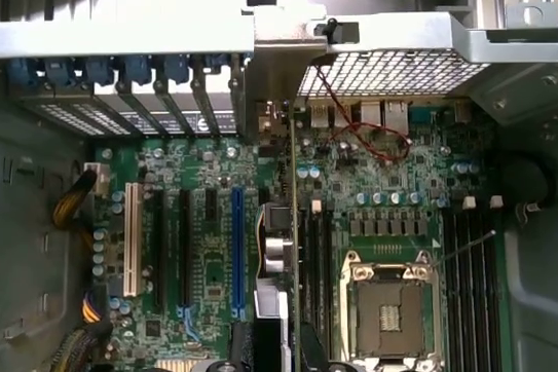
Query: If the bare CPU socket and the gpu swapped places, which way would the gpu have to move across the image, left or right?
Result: right
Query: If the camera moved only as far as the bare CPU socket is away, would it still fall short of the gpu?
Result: no
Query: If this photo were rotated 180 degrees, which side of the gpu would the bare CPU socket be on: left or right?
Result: left
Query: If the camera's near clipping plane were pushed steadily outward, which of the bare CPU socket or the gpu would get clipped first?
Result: the gpu
